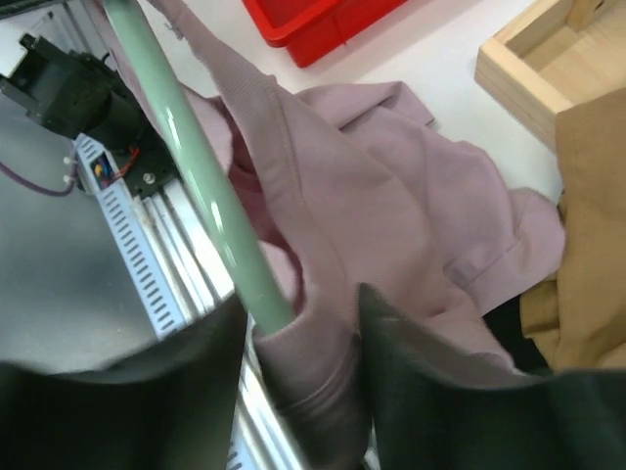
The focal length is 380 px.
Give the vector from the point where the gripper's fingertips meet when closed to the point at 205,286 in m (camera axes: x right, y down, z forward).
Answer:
(-0.116, 0.034, 0.281)

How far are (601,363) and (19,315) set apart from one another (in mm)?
635

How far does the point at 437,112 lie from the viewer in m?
0.394

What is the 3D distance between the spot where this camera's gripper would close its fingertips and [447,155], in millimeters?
257

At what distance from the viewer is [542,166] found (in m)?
0.353

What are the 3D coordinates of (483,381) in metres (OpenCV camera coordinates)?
(0.028, 0.023, 0.062)

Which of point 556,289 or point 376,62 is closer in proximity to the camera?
point 556,289

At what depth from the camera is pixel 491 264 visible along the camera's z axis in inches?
12.24

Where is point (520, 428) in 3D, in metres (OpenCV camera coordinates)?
(0.023, 0.021, 0.042)

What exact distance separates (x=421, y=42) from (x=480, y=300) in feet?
0.930

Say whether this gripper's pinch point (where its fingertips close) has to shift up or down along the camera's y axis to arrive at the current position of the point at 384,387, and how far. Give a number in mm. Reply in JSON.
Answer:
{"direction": "down", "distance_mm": 17}

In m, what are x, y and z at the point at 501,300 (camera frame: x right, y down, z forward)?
(0.156, 0.051, 0.315)

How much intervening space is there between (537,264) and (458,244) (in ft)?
0.206

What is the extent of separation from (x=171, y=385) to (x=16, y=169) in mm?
665

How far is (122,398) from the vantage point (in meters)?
0.046

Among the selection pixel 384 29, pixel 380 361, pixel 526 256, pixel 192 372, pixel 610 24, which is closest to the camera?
pixel 192 372

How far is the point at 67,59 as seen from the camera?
0.375 m

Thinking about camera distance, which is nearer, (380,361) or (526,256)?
(380,361)

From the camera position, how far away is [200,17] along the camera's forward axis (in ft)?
1.711

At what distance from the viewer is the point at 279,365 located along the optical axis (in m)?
0.105

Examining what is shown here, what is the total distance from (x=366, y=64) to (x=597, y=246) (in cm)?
29.3

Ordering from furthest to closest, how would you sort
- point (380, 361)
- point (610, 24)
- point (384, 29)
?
point (384, 29), point (610, 24), point (380, 361)

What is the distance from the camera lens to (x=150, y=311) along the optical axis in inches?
17.47

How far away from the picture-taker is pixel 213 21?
1.684 ft

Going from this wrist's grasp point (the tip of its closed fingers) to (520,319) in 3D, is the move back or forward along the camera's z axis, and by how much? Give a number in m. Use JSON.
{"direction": "forward", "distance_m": 0.171}

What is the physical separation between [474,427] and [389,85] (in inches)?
15.36

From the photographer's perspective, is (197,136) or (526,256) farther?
(526,256)
